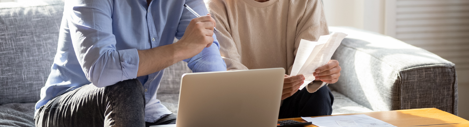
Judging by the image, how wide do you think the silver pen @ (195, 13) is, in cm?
About 1.0 cm.

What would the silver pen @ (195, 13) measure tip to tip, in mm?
About 135 mm.

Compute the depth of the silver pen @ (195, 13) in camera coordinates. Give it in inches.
About 58.6 in.

